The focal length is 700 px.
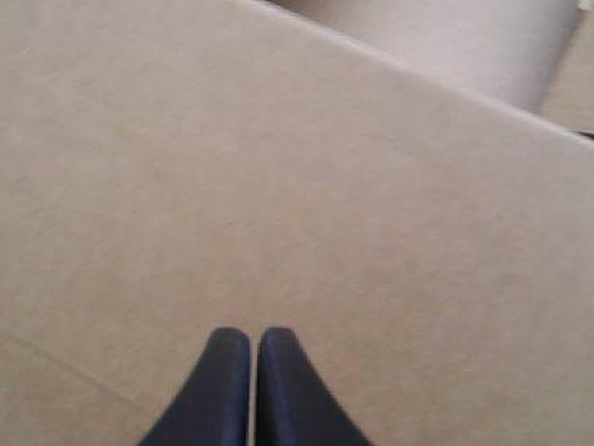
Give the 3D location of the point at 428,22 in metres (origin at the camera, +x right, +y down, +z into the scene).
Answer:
(0.069, -0.106, 0.375)

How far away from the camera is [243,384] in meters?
0.100

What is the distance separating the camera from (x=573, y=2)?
0.370m

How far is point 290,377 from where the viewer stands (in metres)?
0.101

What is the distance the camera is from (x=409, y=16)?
1.234 ft

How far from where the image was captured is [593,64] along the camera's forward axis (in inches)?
13.91

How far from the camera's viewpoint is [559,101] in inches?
14.04

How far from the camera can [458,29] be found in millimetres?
373

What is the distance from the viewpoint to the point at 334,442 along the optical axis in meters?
0.085

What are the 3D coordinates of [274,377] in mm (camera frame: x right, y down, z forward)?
(-3, 22, 101)

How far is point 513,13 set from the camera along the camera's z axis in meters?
0.372
